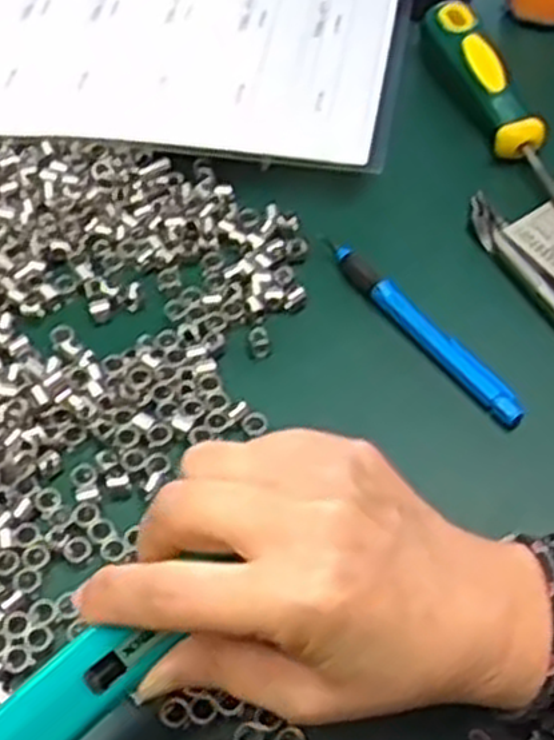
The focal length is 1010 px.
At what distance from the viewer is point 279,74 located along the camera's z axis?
53.0 centimetres

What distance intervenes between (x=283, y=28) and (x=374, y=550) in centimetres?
35.9

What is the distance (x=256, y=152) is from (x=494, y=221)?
0.398ft

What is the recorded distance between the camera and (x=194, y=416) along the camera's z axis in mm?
428

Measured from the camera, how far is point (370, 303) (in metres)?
0.469

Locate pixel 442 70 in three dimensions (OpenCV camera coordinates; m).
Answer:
(0.089, -0.160, 0.555)

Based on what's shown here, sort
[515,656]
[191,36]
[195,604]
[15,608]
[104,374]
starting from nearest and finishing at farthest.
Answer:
[195,604]
[515,656]
[15,608]
[104,374]
[191,36]

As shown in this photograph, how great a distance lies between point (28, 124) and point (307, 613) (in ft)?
1.146

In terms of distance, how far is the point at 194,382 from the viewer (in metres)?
0.438

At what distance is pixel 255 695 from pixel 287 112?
31.5cm

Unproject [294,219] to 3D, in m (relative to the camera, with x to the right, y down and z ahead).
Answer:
(0.008, -0.072, 0.493)

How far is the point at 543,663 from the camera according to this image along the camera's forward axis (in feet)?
0.967

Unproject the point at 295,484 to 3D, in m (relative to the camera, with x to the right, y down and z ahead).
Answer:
(0.005, 0.033, 0.289)

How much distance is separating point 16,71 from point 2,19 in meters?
0.052

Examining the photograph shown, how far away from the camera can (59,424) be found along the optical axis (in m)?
0.426

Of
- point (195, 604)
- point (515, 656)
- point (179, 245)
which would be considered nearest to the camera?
point (195, 604)

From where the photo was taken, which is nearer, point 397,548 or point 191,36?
point 397,548

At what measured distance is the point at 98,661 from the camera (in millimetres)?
288

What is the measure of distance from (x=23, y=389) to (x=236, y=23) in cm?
24.7

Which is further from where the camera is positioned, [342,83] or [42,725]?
[342,83]

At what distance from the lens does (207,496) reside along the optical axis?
287 mm

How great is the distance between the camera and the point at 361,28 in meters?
0.549

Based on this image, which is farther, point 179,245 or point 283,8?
point 283,8
